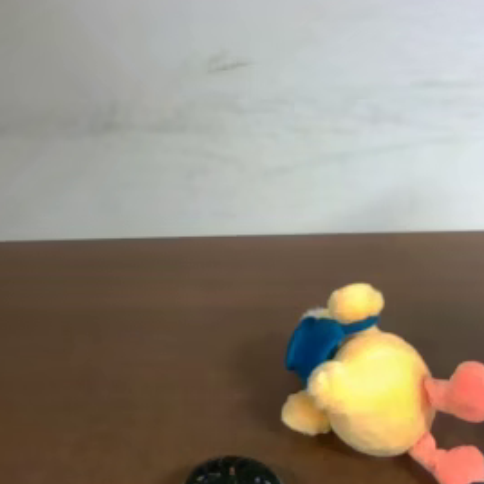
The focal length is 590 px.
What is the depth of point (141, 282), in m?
0.55
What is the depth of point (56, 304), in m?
0.52
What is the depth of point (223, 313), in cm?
48.7
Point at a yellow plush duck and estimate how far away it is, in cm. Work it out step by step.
Pixel: (372, 398)
Edge pixels: (291, 339), (475, 421)
Apparent size = √((475 - 291)² + (421 - 339)²) = 201 px
Physical size ≈ 10.9 cm
Distance from the camera = focal length × physical size / apparent size = 590 × 10.9 / 201 = 32.0 cm
